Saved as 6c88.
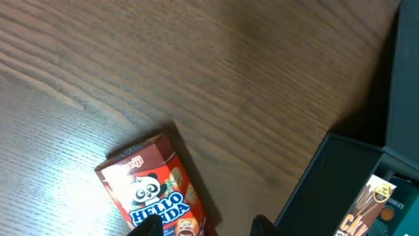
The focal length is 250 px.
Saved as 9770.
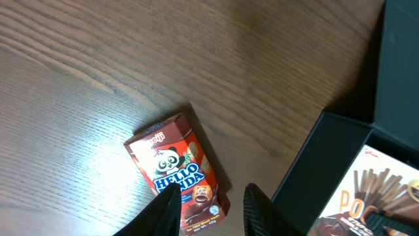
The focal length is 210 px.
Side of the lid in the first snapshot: right.
